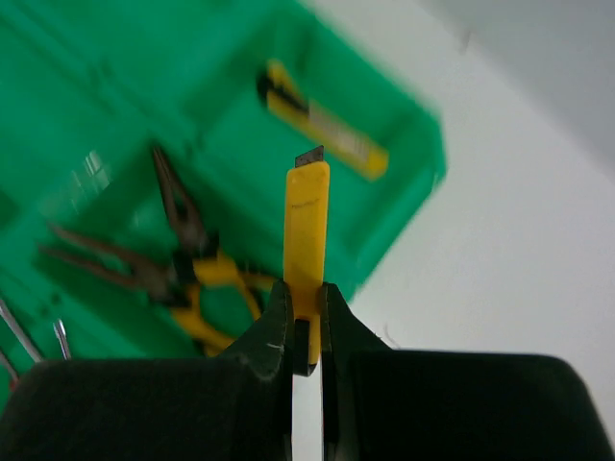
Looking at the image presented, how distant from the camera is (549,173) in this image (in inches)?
13.56

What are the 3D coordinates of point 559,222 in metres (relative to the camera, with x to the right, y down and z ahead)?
(0.226, -0.010, 0.342)

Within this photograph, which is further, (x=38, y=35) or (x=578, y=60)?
(x=578, y=60)

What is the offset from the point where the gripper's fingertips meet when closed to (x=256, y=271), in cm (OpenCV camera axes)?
(-3.6, 0.3, 10.9)

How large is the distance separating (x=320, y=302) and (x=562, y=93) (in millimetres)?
332

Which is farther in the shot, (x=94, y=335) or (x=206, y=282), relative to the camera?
(x=206, y=282)

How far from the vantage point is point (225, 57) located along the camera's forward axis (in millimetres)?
231

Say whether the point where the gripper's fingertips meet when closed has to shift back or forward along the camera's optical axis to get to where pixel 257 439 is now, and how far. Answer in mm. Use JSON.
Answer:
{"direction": "back", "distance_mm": 97}

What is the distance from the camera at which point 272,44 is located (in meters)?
0.278

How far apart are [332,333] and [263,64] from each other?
0.846 ft

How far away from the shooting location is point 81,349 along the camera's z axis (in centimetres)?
20.6

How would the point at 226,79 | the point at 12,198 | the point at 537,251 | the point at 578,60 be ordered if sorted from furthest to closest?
the point at 537,251, the point at 578,60, the point at 12,198, the point at 226,79

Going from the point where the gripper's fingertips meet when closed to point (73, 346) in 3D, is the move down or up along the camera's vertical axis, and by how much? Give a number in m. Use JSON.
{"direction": "down", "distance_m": 0.039}

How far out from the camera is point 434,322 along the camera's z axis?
12.51 inches

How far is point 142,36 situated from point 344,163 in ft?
0.625

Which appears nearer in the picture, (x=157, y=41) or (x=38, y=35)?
(x=38, y=35)

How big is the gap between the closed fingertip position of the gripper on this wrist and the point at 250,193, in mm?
97

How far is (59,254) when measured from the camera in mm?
210

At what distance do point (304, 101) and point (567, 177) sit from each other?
253mm

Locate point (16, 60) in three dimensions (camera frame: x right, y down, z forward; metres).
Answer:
(-0.222, -0.130, 0.282)

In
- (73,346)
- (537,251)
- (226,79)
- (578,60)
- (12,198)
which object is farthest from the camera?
(537,251)

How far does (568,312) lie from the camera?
0.336m

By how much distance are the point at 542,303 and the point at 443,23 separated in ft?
0.880

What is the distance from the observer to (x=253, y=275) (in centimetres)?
25.5

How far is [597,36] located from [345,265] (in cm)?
25.3

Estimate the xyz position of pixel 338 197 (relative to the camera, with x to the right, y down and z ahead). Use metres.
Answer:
(0.022, -0.029, 0.311)

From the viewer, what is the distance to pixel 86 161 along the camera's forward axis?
214mm
